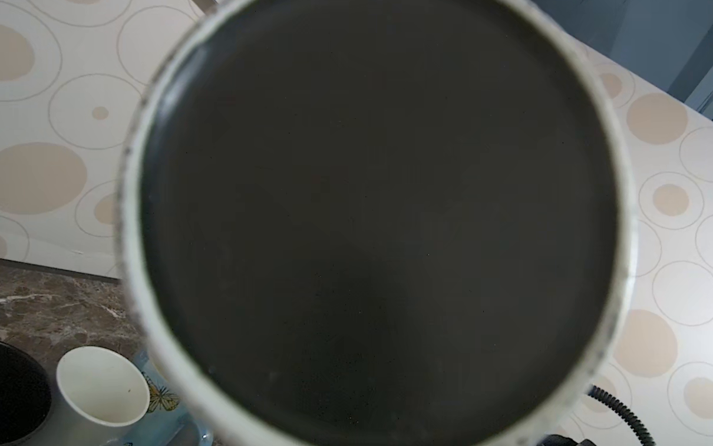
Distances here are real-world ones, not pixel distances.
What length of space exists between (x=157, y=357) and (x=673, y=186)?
2.858 feet

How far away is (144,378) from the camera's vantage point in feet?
1.364

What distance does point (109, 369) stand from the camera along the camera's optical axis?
41.0cm

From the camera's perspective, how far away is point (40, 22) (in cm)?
45.1

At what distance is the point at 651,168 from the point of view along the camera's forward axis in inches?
27.12

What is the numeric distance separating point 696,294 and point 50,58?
975 millimetres

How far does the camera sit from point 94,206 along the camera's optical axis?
24.78 inches

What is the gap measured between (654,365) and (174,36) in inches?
34.14

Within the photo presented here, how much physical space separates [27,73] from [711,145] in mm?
1031

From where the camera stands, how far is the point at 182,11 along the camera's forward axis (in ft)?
1.713

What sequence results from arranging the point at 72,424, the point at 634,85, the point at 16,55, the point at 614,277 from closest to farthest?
1. the point at 614,277
2. the point at 72,424
3. the point at 16,55
4. the point at 634,85

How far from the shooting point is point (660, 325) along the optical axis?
0.629 meters

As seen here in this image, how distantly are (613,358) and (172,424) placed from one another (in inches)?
26.25

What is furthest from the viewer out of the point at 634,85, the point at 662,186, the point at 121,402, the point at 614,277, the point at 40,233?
the point at 634,85

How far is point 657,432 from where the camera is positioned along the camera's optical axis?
1.963ft

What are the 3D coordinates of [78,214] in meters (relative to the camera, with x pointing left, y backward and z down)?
(0.394, -0.620, -0.012)

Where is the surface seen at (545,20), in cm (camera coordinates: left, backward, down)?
(-3.3, -6.4, -3.2)

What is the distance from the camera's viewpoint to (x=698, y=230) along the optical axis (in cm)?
63.9

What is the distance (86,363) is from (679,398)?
818 mm

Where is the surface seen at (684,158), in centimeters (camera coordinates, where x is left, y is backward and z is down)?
(-61.4, -67.2, -11.3)

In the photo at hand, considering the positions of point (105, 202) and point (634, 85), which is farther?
point (634, 85)

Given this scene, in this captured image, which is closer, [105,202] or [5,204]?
[5,204]
